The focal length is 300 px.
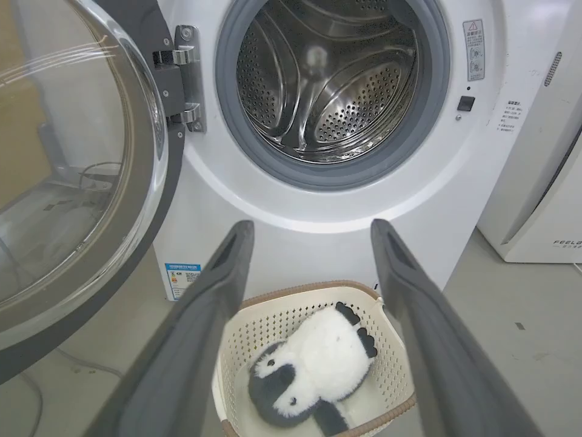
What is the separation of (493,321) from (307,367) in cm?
50.8

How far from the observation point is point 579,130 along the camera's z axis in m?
0.603

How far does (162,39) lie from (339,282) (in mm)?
459

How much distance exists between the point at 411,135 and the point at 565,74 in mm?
520

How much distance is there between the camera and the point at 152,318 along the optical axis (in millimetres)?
666

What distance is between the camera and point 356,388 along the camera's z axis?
0.495 meters

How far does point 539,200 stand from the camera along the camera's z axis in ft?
2.393

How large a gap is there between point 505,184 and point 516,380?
549mm

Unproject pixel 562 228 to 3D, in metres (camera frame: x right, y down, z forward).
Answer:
(0.752, 0.029, 0.737)

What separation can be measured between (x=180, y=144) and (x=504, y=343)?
773mm

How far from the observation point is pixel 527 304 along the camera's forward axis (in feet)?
2.347

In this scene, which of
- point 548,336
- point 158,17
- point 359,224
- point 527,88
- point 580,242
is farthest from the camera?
point 580,242

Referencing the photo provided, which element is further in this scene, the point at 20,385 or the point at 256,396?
the point at 20,385

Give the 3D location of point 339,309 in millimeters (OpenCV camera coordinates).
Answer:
(89, 168, 543)

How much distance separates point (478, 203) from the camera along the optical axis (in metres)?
0.505

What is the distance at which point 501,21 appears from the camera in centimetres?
34.7

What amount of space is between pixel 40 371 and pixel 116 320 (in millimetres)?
147

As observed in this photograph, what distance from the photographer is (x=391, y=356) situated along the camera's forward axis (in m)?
0.489

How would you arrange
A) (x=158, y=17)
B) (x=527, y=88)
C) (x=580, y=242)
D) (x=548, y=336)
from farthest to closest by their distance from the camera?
(x=580, y=242) → (x=548, y=336) → (x=527, y=88) → (x=158, y=17)

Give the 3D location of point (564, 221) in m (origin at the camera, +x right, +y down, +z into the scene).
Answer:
(0.743, 0.011, 0.720)

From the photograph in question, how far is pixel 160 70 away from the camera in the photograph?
1.148ft

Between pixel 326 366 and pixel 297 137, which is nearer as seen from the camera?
pixel 326 366

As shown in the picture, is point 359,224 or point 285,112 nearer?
point 359,224
